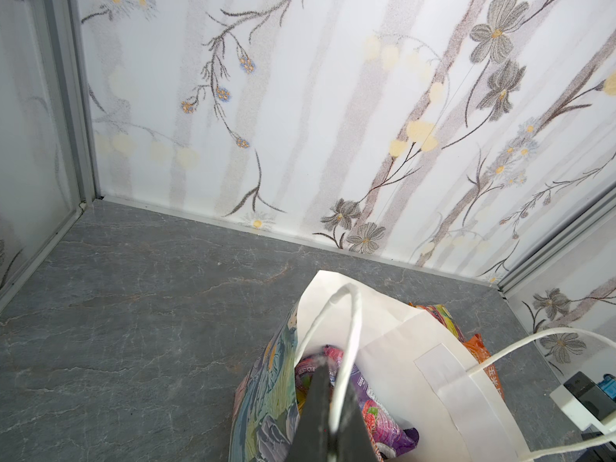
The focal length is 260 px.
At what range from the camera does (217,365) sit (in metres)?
0.39

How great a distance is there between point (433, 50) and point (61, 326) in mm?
672

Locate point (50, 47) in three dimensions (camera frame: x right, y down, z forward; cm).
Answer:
(-33.3, -22.5, 37.5)

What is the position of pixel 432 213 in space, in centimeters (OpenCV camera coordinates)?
(33.4, -4.5, 66.0)

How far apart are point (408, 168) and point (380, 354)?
42.7 centimetres

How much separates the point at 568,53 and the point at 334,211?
0.54 metres

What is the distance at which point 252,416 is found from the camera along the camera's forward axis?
19.9 centimetres

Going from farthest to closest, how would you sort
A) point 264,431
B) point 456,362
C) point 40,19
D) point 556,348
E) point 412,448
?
point 556,348
point 40,19
point 412,448
point 456,362
point 264,431

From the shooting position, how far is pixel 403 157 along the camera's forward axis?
555 mm

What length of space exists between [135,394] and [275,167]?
400 mm

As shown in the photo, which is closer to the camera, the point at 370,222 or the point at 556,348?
the point at 370,222

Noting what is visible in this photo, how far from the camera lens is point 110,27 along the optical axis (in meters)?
0.39

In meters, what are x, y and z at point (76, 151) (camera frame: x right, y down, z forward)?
(-0.374, -0.122, 0.465)

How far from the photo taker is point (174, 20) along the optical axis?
387 mm

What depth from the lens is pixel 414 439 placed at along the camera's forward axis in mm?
260

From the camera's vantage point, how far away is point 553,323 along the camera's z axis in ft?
2.39

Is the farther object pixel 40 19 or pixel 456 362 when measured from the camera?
pixel 40 19

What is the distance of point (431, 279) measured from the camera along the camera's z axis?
0.72 metres

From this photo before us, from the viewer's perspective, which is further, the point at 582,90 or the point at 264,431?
the point at 582,90

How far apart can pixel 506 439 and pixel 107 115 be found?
0.65 metres

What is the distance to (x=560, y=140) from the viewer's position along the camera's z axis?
1.809 ft

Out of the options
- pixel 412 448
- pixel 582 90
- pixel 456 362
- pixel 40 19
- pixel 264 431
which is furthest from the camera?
pixel 582 90

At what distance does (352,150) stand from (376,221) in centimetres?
20.1
